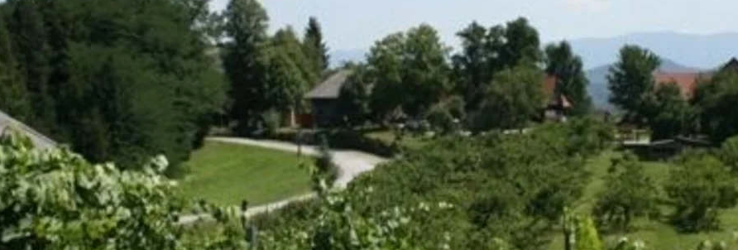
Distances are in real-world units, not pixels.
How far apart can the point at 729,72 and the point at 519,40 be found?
12421 millimetres

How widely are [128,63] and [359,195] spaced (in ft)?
118

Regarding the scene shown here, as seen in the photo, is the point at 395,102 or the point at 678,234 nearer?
the point at 678,234

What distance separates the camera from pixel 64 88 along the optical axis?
139 ft

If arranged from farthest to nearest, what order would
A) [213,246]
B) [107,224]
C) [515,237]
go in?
[515,237], [213,246], [107,224]

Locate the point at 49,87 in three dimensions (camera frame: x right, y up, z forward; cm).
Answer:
(-1250, 147, 4576)

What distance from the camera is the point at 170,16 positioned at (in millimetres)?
49388

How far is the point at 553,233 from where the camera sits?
25.0 m

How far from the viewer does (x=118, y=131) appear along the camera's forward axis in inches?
1526

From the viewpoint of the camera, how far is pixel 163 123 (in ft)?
135

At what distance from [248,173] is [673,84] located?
22.1 meters

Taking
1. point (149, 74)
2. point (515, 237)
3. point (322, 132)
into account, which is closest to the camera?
point (515, 237)

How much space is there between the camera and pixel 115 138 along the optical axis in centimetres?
3867

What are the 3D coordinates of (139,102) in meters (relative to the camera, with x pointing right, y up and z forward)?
(-7.83, 0.78, 39.82)

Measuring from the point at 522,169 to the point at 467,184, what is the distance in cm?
331

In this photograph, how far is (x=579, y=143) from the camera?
42867 mm

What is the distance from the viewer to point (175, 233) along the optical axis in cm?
531

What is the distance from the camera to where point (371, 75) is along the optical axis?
61523mm

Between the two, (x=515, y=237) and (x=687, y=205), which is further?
(x=687, y=205)

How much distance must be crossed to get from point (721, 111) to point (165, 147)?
2302 centimetres

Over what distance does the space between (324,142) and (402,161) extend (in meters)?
13.3

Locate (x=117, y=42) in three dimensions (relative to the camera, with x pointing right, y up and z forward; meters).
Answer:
(-9.95, 3.26, 46.29)

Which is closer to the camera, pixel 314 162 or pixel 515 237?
pixel 314 162
